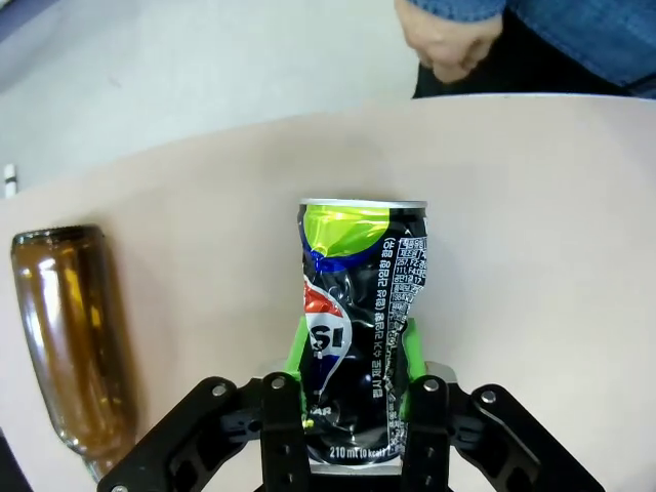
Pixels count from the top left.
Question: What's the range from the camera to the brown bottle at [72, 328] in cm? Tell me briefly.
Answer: The camera is 14.3 centimetres from the brown bottle at [72, 328].

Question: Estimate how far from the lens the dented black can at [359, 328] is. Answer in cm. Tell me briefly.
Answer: Roughly 12.3 centimetres from the viewpoint.

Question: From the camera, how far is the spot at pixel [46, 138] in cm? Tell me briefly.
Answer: Looks like 97.6 centimetres.

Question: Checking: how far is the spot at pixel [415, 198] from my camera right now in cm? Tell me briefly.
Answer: Maybe 16.9 centimetres.

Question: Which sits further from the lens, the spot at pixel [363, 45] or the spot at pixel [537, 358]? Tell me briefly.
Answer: The spot at pixel [363, 45] is the farther one.

